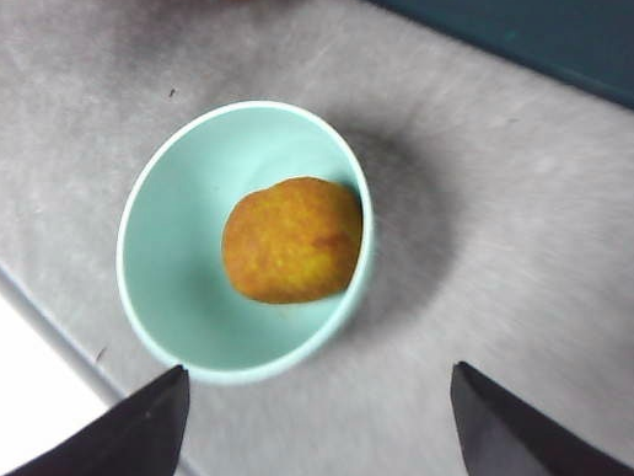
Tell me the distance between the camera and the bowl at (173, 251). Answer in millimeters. 269 millimetres
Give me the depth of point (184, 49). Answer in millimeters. 341 millimetres
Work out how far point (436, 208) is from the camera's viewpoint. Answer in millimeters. 261 millimetres
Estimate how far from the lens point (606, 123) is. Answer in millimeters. 242 millimetres
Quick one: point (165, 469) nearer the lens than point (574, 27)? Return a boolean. true
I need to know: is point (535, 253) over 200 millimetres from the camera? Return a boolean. true
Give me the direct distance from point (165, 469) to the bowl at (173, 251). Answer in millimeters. 172 millimetres
